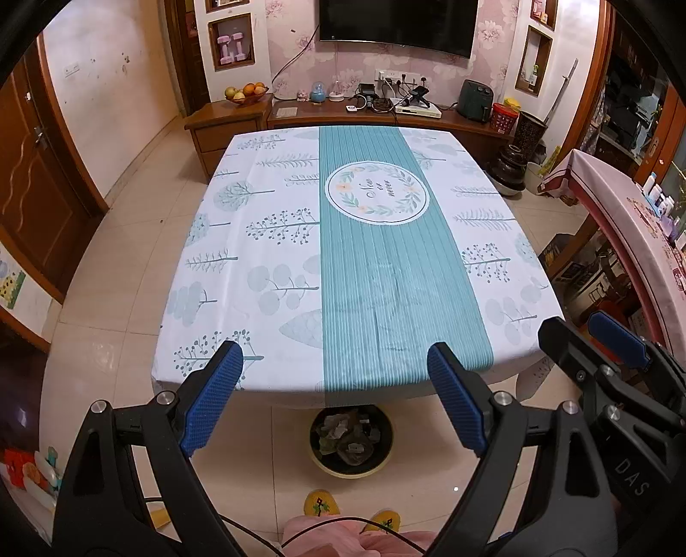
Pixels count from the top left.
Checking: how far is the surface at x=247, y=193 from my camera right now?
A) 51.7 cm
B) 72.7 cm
A) 51.7 cm

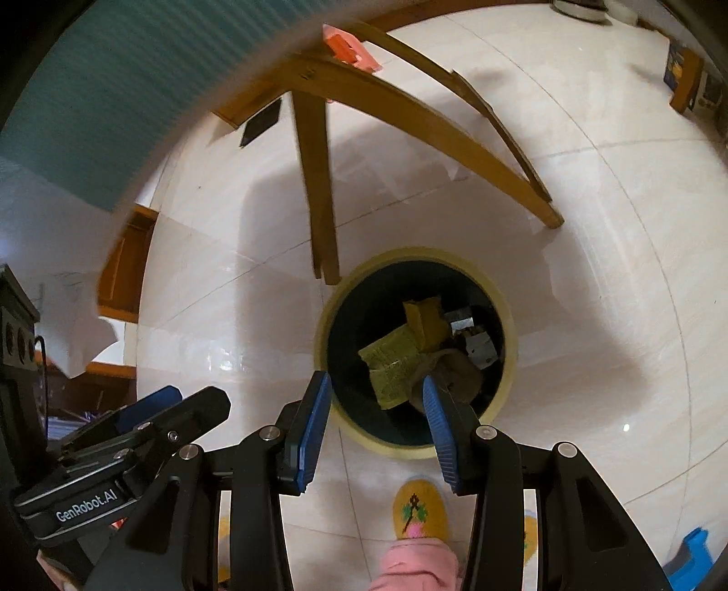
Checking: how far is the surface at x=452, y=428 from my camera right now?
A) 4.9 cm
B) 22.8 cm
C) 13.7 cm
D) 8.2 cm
D) 8.2 cm

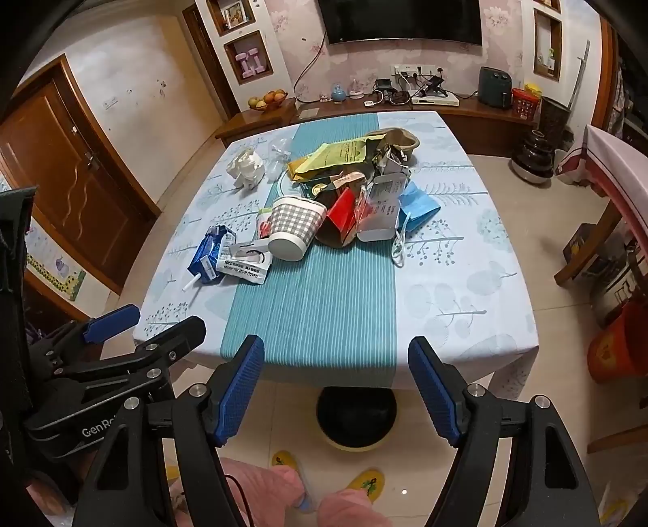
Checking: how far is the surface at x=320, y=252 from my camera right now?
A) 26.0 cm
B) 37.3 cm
B) 37.3 cm

